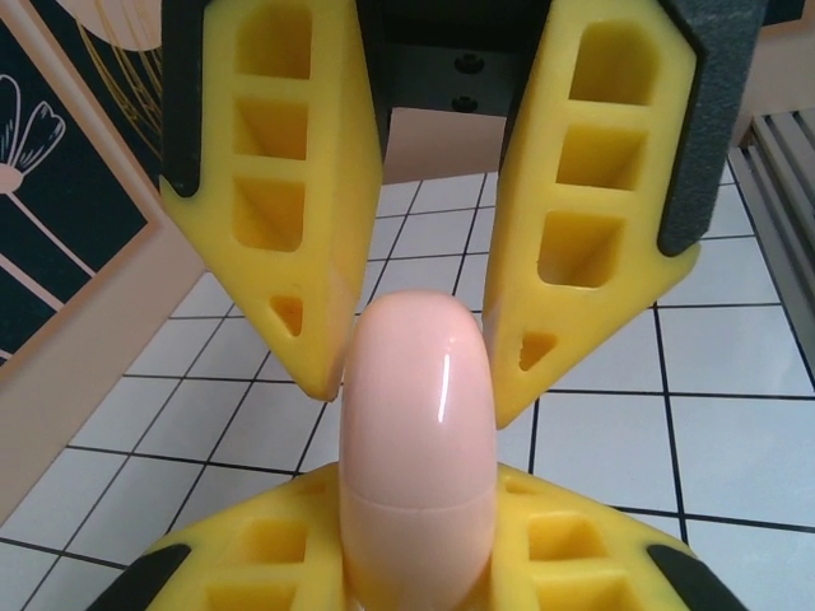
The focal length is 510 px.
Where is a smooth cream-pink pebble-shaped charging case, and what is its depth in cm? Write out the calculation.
Location: (417, 433)
Endpoints: (340, 451), (496, 451)
Size in the image = 496 - 340 = 156 px
True size ~ 1.9 cm
Distance = focal length * true size / size in the image = 510 * 1.9 / 156 = 6.2 cm
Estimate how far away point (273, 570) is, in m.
0.059
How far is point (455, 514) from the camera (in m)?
0.057
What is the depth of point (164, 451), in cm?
50.4
